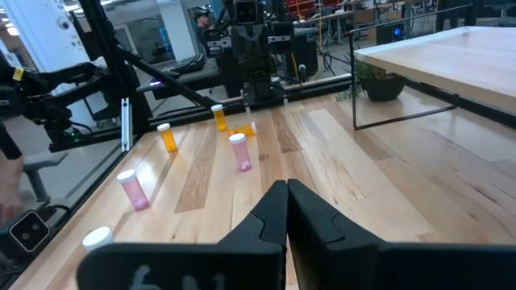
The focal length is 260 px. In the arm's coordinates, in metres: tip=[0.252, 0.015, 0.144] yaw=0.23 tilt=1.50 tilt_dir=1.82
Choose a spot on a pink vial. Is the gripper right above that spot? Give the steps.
Pink vial: at (127, 178)
Where the gripper would land: below the image
Offset right in the image ~ -0.231 m
Offset up in the image ~ 0.234 m
Image right, in the arm's axes = (cos(yaw), sin(yaw)) = (cos(0.23), sin(0.23)) = (0.974, 0.228)
Image up, in the arm's axes = (-sin(yaw), cos(yaw)) = (-0.228, 0.974)
Move = offset right * image right + offset up * image up = -0.231 * (0.974, 0.228) + 0.234 * (-0.228, 0.974) = (-0.278, 0.175) m
New position = tip + move = (0.252, 0.015) + (-0.278, 0.175) = (-0.026, 0.190) m
Length of the move = sqrt((-0.278)**2 + 0.175**2) = 0.328 m
Lined up (within 0.02 m)? 0.328 >= 0.02, so no
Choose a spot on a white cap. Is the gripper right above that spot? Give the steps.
White cap: at (99, 238)
Where the gripper would land: below the image
Offset right in the image ~ -0.204 m
Offset up in the image ~ 0.114 m
Image right, in the arm's axes = (cos(yaw), sin(yaw)) = (cos(0.23), sin(0.23)) = (0.974, 0.228)
Image up, in the arm's axes = (-sin(yaw), cos(yaw)) = (-0.228, 0.974)
Move = offset right * image right + offset up * image up = -0.204 * (0.974, 0.228) + 0.114 * (-0.228, 0.974) = (-0.225, 0.065) m
New position = tip + move = (0.252, 0.015) + (-0.225, 0.065) = (0.027, 0.080) m
Length of the move = sqrt((-0.225)**2 + 0.065**2) = 0.234 m
Lined up (within 0.02 m)? 0.234 >= 0.02, so no
